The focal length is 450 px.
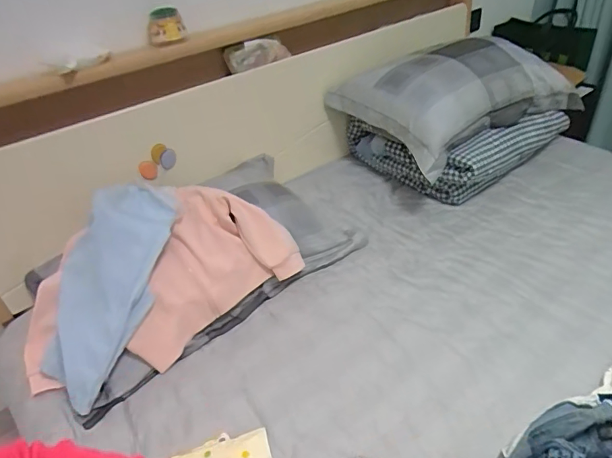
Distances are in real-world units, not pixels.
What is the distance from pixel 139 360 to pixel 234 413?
24.6 centimetres

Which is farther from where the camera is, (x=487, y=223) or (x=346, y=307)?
(x=487, y=223)

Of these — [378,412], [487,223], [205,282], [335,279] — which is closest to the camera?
[378,412]

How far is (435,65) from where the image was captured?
1.358 m

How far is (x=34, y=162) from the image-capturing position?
1020mm

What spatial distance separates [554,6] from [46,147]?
2.471m

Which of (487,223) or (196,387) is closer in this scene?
(196,387)

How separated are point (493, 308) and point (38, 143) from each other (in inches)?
43.02

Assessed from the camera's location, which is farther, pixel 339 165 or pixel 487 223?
pixel 339 165

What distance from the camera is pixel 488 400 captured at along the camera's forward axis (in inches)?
33.83

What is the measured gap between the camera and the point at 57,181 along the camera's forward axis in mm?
1029

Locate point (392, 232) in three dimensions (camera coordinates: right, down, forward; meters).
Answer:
(0.244, 0.010, 1.264)

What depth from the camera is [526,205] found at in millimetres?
1316

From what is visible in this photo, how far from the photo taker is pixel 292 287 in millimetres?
1115

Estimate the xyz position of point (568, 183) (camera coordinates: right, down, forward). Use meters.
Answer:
(0.791, -0.137, 1.351)

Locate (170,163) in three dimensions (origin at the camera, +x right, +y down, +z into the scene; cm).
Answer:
(-38.1, -18.5, 126.2)

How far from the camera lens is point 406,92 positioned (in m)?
1.369

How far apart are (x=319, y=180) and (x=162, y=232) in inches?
26.97

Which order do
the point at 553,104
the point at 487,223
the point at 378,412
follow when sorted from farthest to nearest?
the point at 553,104 → the point at 487,223 → the point at 378,412

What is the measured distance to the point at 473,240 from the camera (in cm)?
121.2

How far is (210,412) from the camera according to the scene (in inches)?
33.70

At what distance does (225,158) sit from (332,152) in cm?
41.3

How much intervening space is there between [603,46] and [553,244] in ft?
5.216
